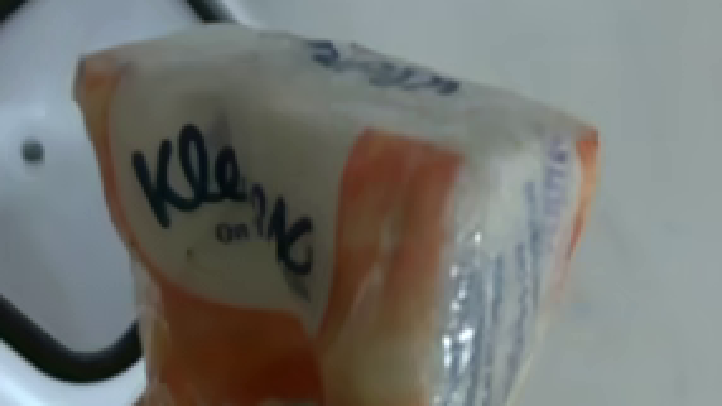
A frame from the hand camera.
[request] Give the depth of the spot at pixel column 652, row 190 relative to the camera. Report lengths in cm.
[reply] 25.6
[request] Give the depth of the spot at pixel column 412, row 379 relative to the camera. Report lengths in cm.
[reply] 7.7
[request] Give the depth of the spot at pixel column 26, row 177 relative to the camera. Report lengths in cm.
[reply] 17.7
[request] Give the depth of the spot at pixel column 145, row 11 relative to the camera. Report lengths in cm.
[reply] 19.4
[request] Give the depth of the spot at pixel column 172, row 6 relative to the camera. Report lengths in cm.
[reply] 19.9
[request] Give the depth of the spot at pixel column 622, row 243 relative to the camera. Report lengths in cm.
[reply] 27.7
